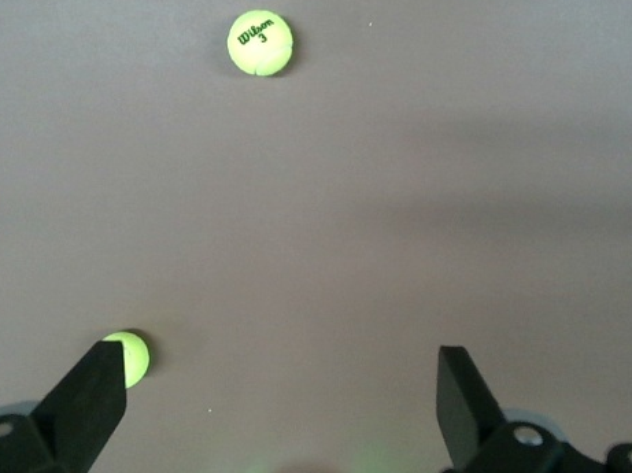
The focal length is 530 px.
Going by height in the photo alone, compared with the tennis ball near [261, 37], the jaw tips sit lower.
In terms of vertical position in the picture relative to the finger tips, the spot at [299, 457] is further down.
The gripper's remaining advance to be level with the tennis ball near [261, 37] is 15.4 in.
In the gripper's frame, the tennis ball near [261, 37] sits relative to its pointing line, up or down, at 6.6 in up.
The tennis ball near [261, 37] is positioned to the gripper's left.
